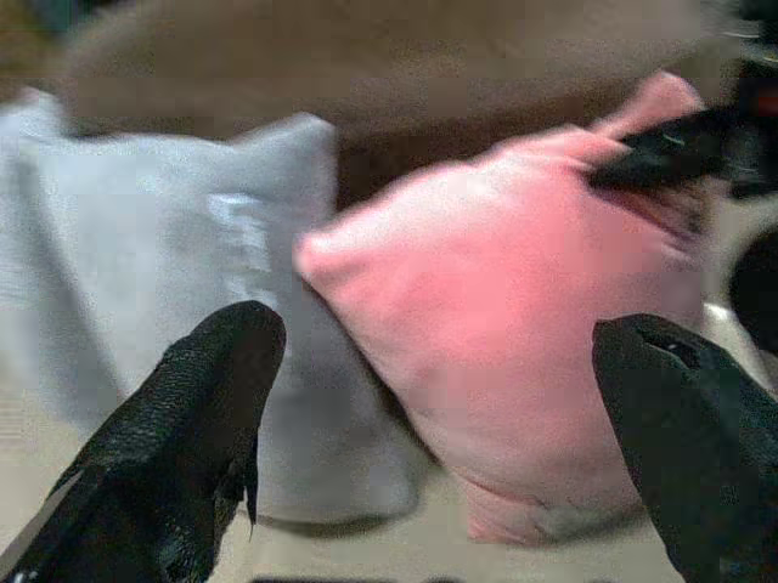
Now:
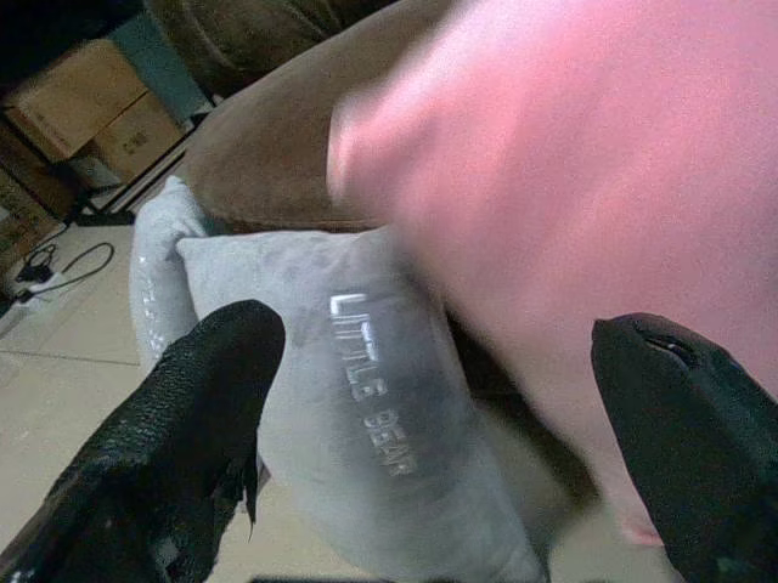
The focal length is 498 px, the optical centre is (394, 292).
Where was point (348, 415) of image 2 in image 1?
hidden
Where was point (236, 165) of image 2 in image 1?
[120, 75]
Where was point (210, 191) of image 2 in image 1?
[89, 104]
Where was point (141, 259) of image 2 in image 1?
out of view
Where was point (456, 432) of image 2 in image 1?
[343, 357]
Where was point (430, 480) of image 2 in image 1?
[315, 404]
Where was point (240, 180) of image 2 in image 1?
[124, 91]
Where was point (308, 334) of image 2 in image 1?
[188, 239]
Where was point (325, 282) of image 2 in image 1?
[209, 184]
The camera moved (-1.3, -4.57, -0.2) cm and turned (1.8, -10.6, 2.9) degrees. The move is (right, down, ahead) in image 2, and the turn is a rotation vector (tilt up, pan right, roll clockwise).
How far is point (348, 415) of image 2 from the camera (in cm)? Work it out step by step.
In image 1: hidden, so can't triangulate
Estimated depth ≈ 34.3 cm
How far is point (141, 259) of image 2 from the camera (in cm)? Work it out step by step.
In image 1: out of view, so can't triangulate
Estimated depth ≈ 52.9 cm
